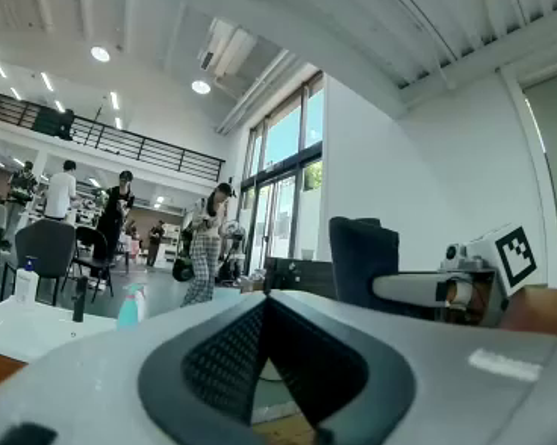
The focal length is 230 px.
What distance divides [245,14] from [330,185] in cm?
227.5

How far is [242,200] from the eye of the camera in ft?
19.763

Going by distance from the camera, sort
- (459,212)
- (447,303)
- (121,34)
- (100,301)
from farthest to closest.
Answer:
(121,34), (100,301), (459,212), (447,303)

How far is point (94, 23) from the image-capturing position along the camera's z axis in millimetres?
3666

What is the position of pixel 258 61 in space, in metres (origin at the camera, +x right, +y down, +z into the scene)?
(-0.441, -3.838, 4.578)

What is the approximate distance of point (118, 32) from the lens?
413.2cm

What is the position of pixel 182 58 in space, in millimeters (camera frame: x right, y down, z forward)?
(-2686, -4567, 5010)

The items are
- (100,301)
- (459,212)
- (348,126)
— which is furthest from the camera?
(348,126)

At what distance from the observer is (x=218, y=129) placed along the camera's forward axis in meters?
6.722

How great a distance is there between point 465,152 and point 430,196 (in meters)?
0.486

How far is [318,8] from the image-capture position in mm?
1250

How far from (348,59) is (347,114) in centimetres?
132.7

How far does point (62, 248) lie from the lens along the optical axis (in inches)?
49.42

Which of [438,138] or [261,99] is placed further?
[261,99]

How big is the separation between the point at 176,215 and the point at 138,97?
12.929 feet

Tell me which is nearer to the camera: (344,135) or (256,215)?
(344,135)

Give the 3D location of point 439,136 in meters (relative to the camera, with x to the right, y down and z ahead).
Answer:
(1.510, -0.731, 1.790)

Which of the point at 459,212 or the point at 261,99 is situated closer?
the point at 459,212

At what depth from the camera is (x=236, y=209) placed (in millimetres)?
6131

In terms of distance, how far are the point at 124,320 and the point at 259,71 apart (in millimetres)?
5886

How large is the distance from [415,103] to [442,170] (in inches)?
30.55

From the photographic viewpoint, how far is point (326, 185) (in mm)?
3094

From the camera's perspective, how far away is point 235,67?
4744mm
